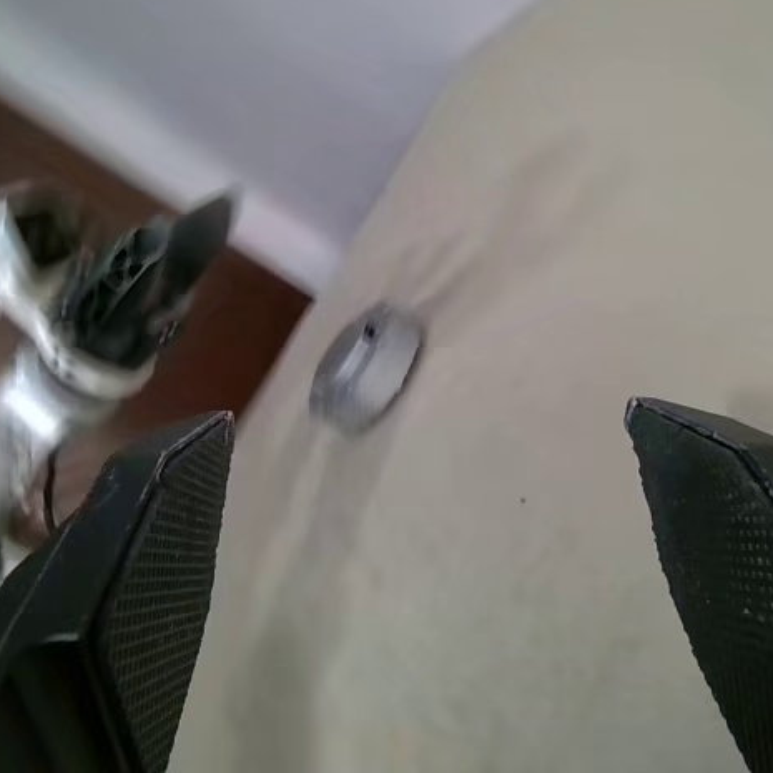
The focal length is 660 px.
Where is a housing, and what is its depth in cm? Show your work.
Position in the image: (366, 366)
Edges: (332, 423), (402, 308)
Size in the image = √((402 - 332)² + (423 - 308)²) = 135 px
Physical size ≈ 9.3 cm
Distance from the camera = focal length × physical size / size in the image = 660 × 9.3 / 135 = 45.5 cm
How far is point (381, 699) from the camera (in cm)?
28.3
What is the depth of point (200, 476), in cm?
8.9
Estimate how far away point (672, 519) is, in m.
0.091
